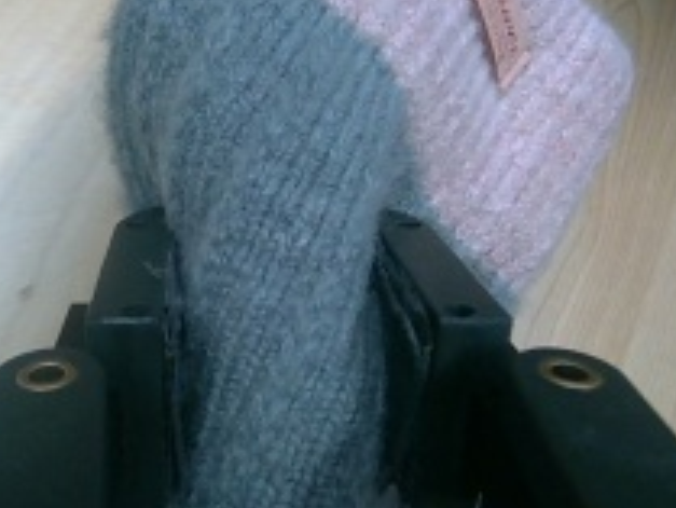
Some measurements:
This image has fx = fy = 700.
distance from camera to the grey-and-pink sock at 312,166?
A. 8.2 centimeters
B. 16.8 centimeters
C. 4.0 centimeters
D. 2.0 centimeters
A.
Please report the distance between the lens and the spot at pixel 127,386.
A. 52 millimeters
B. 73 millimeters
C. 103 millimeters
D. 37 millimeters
B.
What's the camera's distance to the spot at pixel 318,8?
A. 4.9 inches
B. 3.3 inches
B.
